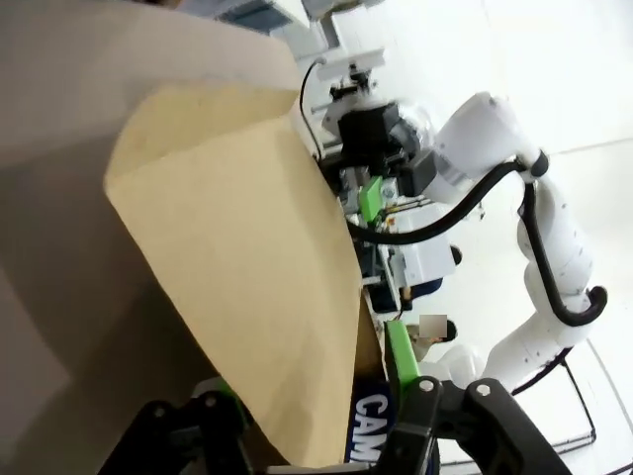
<question>The surface at (24, 205) to the surface at (255, 131), how far?
Options: 0.12 m | 0.07 m</question>
<answer>0.12 m</answer>
<question>Work out which of the surface at (550, 57) and the surface at (255, 131) is closer to the camera.
Options: the surface at (550, 57) | the surface at (255, 131)</question>
<answer>the surface at (255, 131)</answer>
<question>depth of the surface at (470, 296)
Options: 7.32 m | 3.53 m</question>
<answer>3.53 m</answer>
<question>Relative to the camera, is the surface at (571, 163) farther off than the surface at (24, 205)?
Options: No | Yes</question>
<answer>Yes</answer>
<question>How far would I have to move to get from the surface at (470, 296) to the surface at (611, 241) in a straight line?
Options: 2.04 m | 0.51 m | 1.28 m | 0.80 m</question>
<answer>2.04 m</answer>
<question>How far is the surface at (550, 57) to the surface at (459, 69)?
Options: 0.58 m | 0.31 m | 2.06 m | 1.09 m</question>
<answer>1.09 m</answer>
